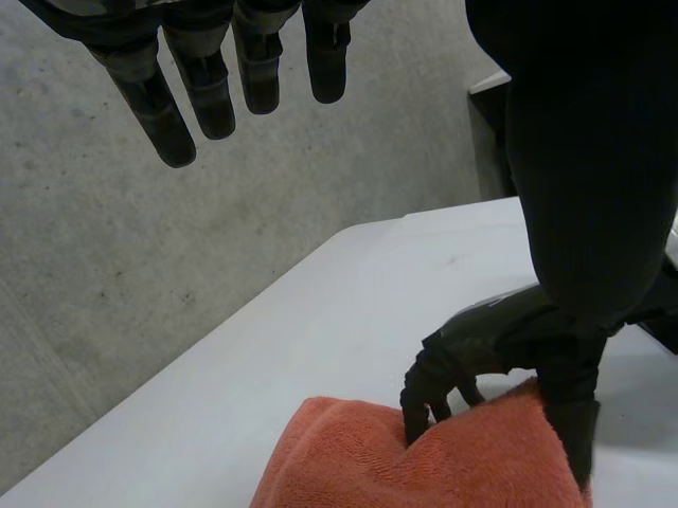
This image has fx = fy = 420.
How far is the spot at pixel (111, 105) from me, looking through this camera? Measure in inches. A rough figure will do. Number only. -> 25
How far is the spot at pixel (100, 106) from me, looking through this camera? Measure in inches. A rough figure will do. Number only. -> 25
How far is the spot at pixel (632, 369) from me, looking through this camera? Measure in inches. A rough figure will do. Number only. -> 13
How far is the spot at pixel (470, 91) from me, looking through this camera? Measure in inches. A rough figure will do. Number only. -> 66
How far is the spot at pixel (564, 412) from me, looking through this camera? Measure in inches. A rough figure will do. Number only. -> 9
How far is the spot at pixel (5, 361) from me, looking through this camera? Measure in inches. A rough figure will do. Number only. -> 21
